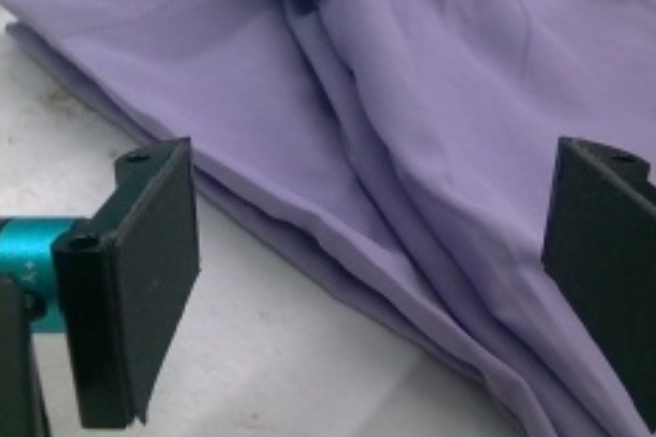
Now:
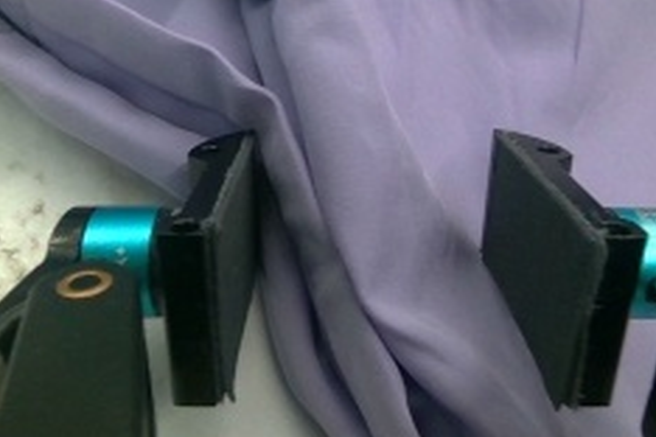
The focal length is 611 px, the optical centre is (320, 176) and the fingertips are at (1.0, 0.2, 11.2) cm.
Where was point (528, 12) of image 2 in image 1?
[491, 26]
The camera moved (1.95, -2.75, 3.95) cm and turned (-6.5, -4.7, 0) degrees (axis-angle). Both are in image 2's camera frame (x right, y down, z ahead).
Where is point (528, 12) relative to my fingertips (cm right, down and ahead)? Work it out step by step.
Same point in image 1: (491, 26)
Lens distortion: small
With the camera's turn undone = (491, 26) rotated by (6.5, 4.7, 0) degrees = (554, -55)
Shift in y = -55 - 12 = -67 px
Pixels from centre = -55 - 176 = -231 px
Depth = (focal length * move down - pixels from centre * move ahead) / shift = (611 * (-2.75) - (-231) * 3.95) / (-67) = (-1680.25 - (-912.45)) / (-67) = -767.8 / (-67) = 11.5 cm
Right of the camera = (x - centre x) * depth / focal length = (528 - 320) * 11.5 / 611 = 3.9 cm
Down from the camera = (y - centre y) * depth / focal length = (12 - 176) * 11.5 / 611 = -3.1 cm
Offset = (right, down, depth) - fingertips = (3.9, -3.1, 11.5) - (1.0, 0.2, 11.2) = (2.9, -3.3, 0.3) cm
If I closed now, would that point be between the fingertips? no
